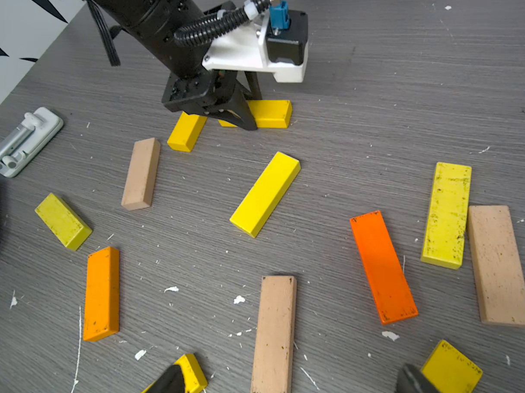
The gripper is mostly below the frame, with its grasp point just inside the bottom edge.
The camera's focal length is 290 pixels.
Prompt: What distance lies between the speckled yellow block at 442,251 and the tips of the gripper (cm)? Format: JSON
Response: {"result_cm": 18.3}

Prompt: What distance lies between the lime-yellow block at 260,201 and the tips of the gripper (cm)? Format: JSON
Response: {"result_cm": 21.4}

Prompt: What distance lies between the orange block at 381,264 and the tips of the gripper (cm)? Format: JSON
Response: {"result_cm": 16.3}

